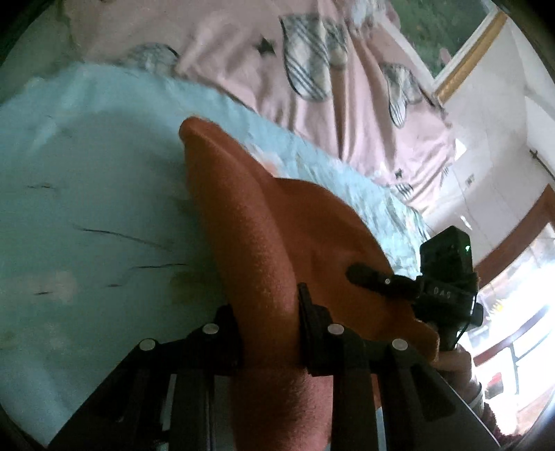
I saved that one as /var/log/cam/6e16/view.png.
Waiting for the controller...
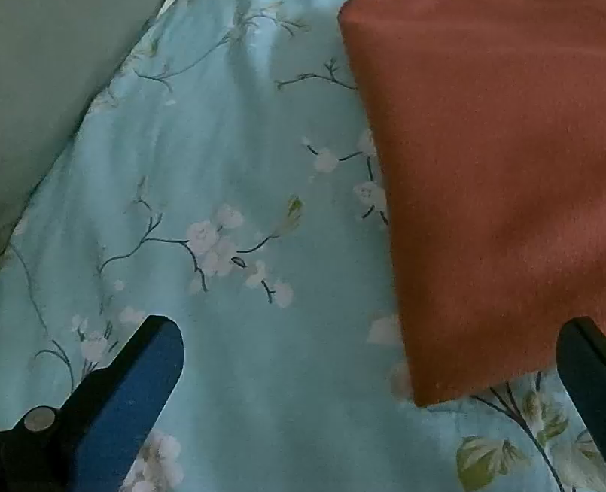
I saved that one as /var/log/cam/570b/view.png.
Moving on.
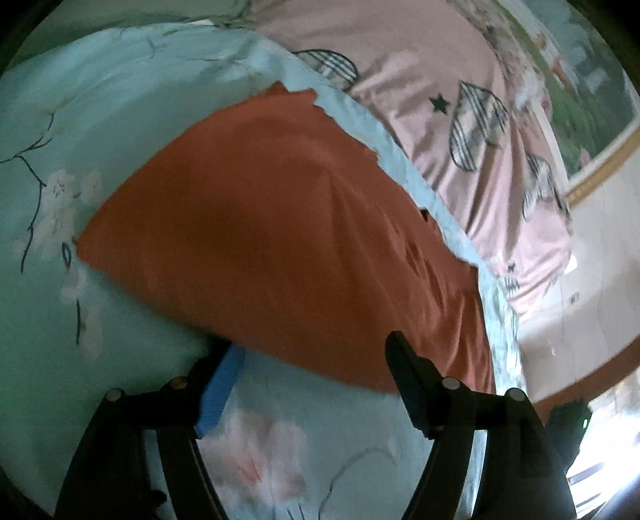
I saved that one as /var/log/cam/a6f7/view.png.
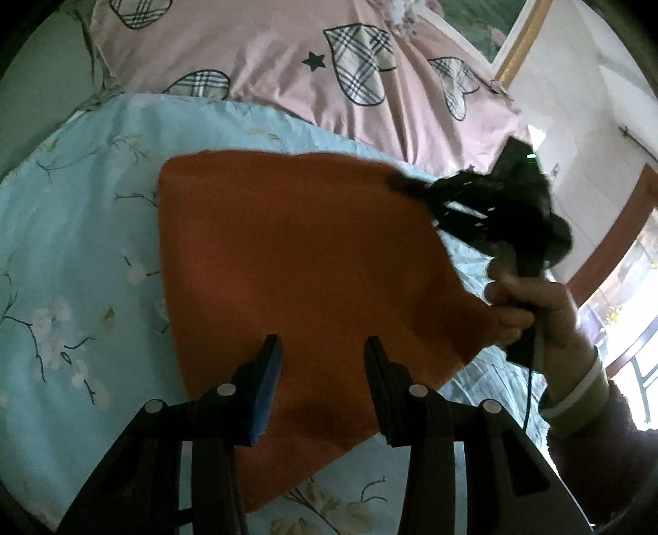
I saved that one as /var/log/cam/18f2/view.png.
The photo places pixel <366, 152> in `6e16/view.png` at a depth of 54.1 centimeters.
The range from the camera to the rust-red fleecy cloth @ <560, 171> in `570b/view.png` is 19.9 centimeters.
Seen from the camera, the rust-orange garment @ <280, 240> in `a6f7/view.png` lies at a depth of 13.8 centimeters.
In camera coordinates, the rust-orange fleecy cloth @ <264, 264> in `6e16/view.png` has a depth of 9.9 centimeters.
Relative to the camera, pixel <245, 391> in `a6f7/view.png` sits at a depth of 10.5 centimeters.
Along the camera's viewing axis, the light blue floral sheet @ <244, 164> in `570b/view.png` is 32.7 centimeters out.
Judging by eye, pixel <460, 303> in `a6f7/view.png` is 35.8 centimeters from the camera.
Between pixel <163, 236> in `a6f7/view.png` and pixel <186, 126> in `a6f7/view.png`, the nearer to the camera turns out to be pixel <163, 236> in `a6f7/view.png`.
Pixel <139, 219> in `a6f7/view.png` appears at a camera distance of 9.0 centimeters.
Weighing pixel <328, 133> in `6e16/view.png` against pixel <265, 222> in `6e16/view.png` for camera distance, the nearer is pixel <265, 222> in `6e16/view.png`.
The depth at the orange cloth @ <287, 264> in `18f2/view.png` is 18.4 centimeters.
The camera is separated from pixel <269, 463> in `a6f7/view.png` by 9.2 centimeters.
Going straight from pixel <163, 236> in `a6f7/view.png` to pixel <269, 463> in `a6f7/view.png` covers 12.0 centimeters.
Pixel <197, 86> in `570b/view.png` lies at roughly 41.0 centimeters from the camera.
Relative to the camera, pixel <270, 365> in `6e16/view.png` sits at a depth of 7.6 centimeters.
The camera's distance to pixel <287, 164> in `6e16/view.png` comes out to 39.4 centimeters.
